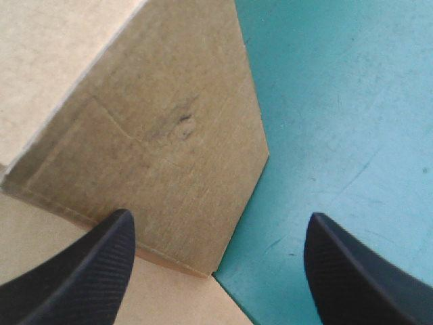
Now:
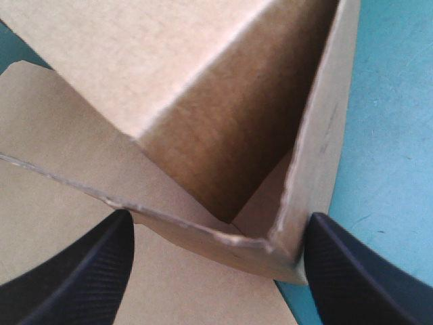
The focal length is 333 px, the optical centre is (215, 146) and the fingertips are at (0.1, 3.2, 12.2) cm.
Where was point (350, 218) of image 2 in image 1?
[263, 242]
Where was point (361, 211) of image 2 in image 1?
[273, 235]
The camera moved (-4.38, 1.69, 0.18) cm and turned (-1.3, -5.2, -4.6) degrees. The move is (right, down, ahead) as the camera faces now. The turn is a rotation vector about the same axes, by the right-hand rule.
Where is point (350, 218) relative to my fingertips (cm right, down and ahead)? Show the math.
Same point in image 1: (263, 242)
Lens distortion: small
Without the rotation = (263, 242) rotated by (1.3, 5.2, 4.6) degrees = (286, 240)
Disparity in x = 286 - 350 = -64 px
Pixels from centre = 286 - 215 = 71 px
Depth = (focal length · move right - pixels from centre · move ahead) / disparity = (333 · (-4.38) - 71 · 0.18) / (-64) = (-1458.54 - 12.78) / (-64) = -1471.32 / (-64) = 23.0 cm
Right of the camera = (x - centre x) · depth / focal length = (350 - 215) · 23.0 / 333 = 9.3 cm
Down from the camera = (y - centre y) · depth / focal length = (218 - 146) · 23.0 / 333 = 5.0 cm
Offset = (right, down, depth) - fingertips = (9.3, 5.0, 23.0) - (0.1, 3.2, 12.2) = (9.2, 1.8, 10.8) cm
If I closed now, would that point be between the fingertips? no
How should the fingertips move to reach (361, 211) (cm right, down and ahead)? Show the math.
Same point in image 1: (273, 235)
Lens distortion: small
Without the rotation = (273, 235) rotated by (1.3, 5.2, 4.6) degrees = (297, 234)
Disparity in x = 297 - 361 = -64 px
Pixels from centre = 297 - 215 = 82 px
Depth = (focal length · move right - pixels from centre · move ahead) / disparity = (333 · (-4.38) - 82 · 0.18) / (-64) = (-1458.54 - 14.76) / (-64) = -1473.3 / (-64) = 23.0 cm
Right of the camera = (x - centre x) · depth / focal length = (361 - 215) · 23.0 / 333 = 10.1 cm
Down from the camera = (y - centre y) · depth / focal length = (211 - 146) · 23.0 / 333 = 4.5 cm
Offset = (right, down, depth) - fingertips = (10.1, 4.5, 23.0) - (0.1, 3.2, 12.2) = (10.0, 1.3, 10.8) cm
If I closed now, would that point be between the fingertips? no
